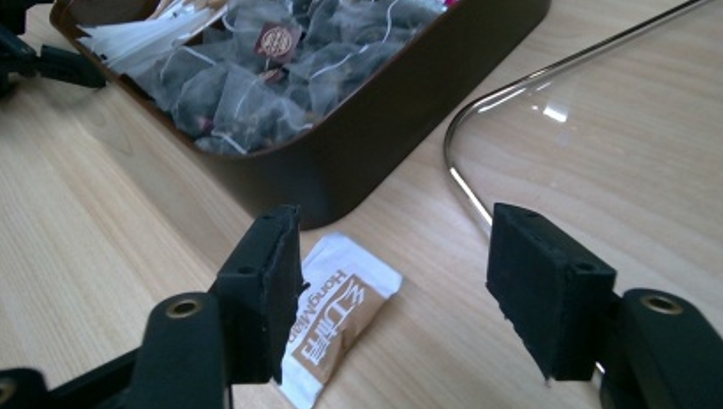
The sachet located at (337, 325) — depth? A rough figure will do. Answer: ~163 millimeters
Hey, which is nearer the camera, the surface at (207, 127) or the surface at (55, 67)? Answer: the surface at (207, 127)
What's the depth of the box located at (387, 126) in this frame? A rough figure will do. Answer: ~176 millimeters
depth from camera for the surface at (44, 367)
A rough figure will do. Answer: ~186 millimeters
Work out how far the surface at (381, 170) is from the camera's viewpoint. A rough figure will do. Answer: ~194 millimeters
As seen in the photo, which lies farther from the camera: the surface at (316, 341) or the surface at (71, 231)? Answer: the surface at (71, 231)
Q: distance between the sachet located at (337, 325) and the box located at (387, 126)? A rough figure will do. Answer: ~91 millimeters
